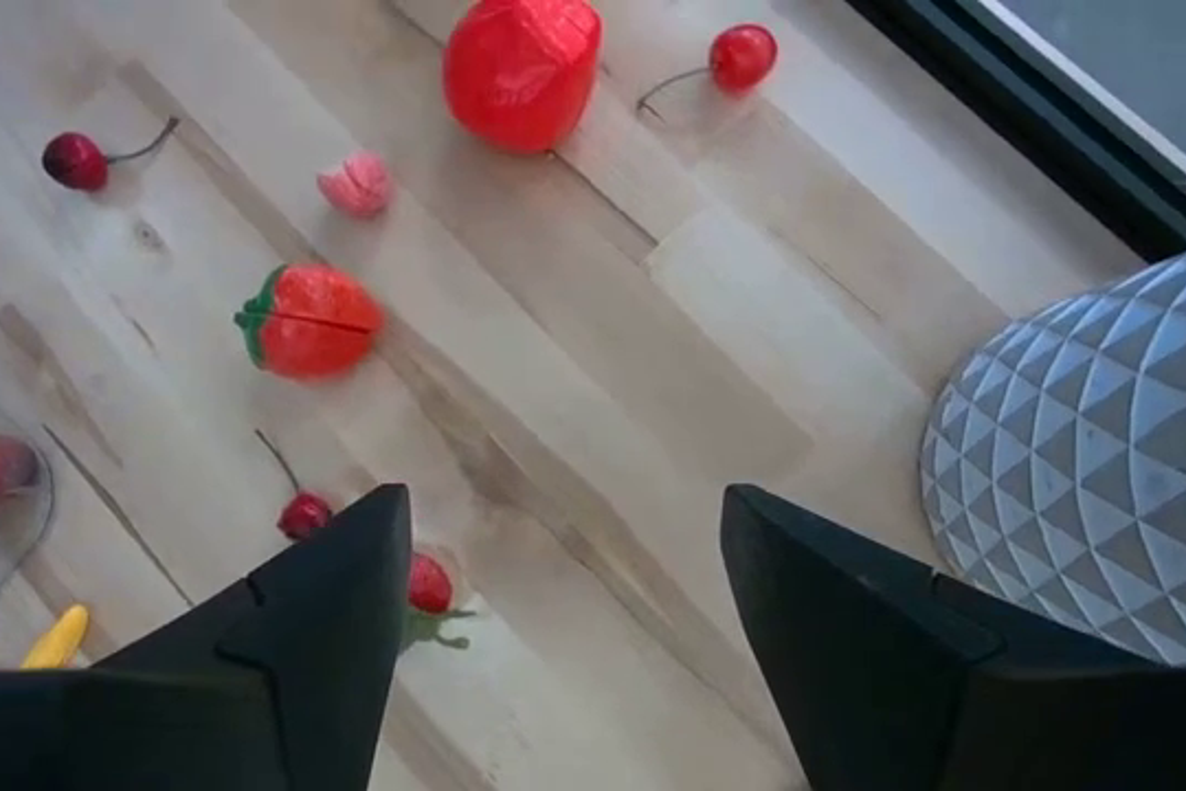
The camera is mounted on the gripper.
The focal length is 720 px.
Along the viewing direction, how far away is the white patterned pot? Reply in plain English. Depth: 17.1 cm.
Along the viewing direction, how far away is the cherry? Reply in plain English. Depth: 28.7 cm.
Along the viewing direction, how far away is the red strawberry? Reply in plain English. Depth: 25.1 cm.
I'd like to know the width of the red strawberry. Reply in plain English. 4.5 cm wide.
